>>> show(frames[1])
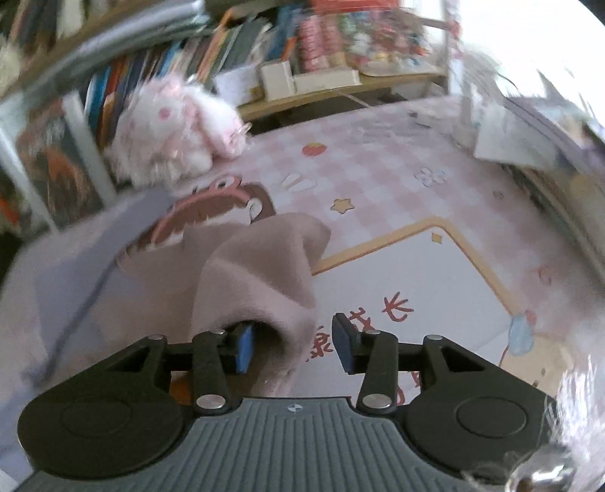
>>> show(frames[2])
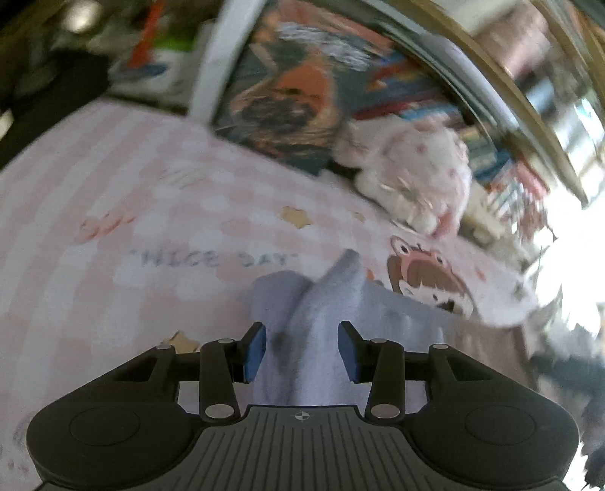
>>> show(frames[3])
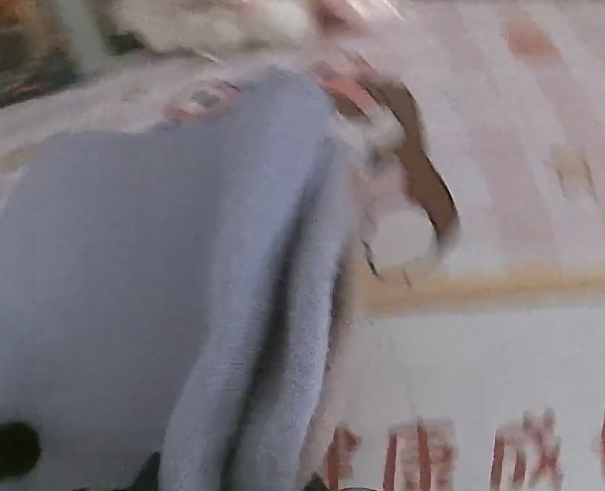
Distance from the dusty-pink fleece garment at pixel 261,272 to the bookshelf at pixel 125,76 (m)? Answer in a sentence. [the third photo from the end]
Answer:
The distance from the bookshelf at pixel 125,76 to the dusty-pink fleece garment at pixel 261,272 is 0.512 metres.
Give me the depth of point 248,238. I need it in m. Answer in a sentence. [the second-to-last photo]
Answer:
Looking through the camera, point 248,238 is about 0.265 metres away.
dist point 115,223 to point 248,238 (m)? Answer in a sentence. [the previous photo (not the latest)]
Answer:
The real-world distance between point 115,223 and point 248,238 is approximately 0.125 metres.
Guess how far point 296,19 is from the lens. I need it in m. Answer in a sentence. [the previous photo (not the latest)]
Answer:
From where the picture was taken, point 296,19 is about 0.273 metres away.
